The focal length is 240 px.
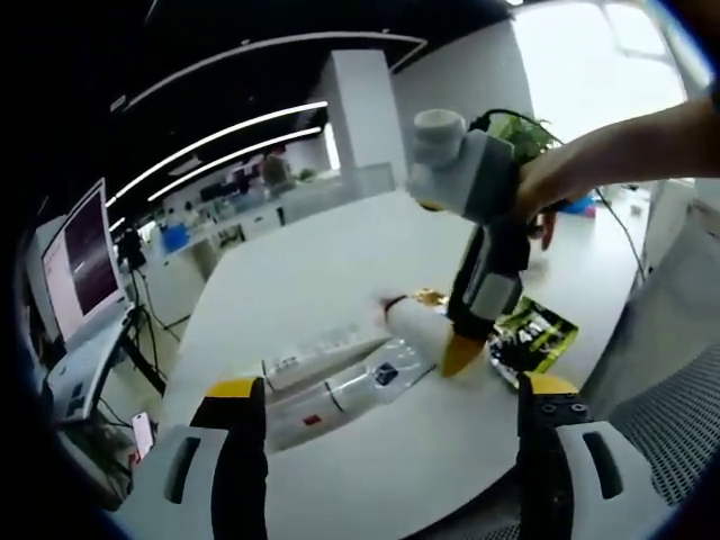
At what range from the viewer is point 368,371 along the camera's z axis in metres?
0.241

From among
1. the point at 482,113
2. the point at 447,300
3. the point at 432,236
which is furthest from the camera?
the point at 482,113

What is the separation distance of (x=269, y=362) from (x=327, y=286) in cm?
21.0

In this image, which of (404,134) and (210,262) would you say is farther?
(404,134)

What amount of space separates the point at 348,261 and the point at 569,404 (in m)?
0.480

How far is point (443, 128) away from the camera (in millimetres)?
125

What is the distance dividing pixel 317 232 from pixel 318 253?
21.6cm

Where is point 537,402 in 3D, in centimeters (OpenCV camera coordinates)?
(5.9, 4.8, 6.9)

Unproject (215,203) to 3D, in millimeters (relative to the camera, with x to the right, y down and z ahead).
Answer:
(-3587, -1575, 3958)

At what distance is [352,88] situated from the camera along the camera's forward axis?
2065mm

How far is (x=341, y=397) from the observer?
19.4 centimetres

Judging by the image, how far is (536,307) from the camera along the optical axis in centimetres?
26.1

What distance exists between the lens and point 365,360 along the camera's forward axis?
257 millimetres

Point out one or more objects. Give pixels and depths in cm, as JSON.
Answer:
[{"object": "white bottle", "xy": [422, 326], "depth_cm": 24.0}, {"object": "white table", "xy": [338, 270], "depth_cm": 48.0}, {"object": "green sachet", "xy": [540, 333], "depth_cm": 22.5}]

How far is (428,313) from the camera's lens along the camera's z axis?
0.835ft

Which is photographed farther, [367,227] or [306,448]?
[367,227]

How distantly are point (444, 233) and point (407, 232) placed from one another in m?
0.098

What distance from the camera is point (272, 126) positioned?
370.5 cm
